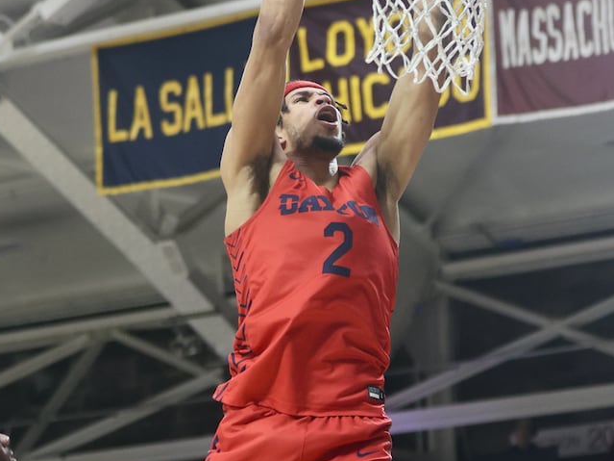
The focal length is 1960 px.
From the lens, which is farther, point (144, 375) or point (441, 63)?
point (144, 375)

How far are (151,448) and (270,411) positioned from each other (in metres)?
14.4

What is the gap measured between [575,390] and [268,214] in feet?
43.8

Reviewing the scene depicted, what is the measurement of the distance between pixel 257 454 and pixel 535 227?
1444 centimetres

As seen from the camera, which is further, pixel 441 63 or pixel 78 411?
pixel 78 411

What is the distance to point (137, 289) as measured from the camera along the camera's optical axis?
20.6 meters

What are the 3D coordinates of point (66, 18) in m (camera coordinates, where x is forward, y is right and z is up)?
(14.75, -1.80, 1.58)

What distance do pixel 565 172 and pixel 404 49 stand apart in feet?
42.0

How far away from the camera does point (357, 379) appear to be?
504cm

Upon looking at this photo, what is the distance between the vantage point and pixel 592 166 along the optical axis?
18.3 m

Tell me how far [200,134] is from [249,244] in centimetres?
840

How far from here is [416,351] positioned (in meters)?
19.7

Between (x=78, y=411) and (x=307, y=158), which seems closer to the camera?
(x=307, y=158)

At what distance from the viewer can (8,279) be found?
68.5 ft

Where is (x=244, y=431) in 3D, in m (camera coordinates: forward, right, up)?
(5.02, -0.16, -0.51)

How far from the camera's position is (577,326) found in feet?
62.6

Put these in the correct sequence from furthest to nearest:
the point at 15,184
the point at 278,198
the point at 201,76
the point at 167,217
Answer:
the point at 15,184 > the point at 167,217 > the point at 201,76 > the point at 278,198

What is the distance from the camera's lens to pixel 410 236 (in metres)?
19.1

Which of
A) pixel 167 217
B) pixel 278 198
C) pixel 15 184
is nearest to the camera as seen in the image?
pixel 278 198

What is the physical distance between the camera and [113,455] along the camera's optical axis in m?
19.5

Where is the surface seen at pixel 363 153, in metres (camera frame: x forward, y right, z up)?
(5.48, 0.16, 0.21)

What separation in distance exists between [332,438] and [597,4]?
804 cm

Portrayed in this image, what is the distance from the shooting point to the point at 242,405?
509 centimetres
